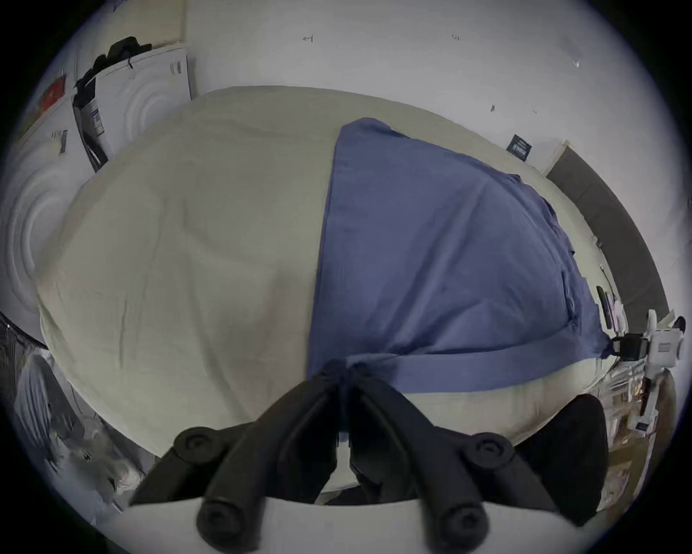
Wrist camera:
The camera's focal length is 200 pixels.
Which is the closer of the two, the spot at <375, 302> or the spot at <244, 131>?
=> the spot at <375, 302>
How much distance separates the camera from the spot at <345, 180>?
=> 24.8 cm
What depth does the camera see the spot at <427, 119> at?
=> 59.1 cm
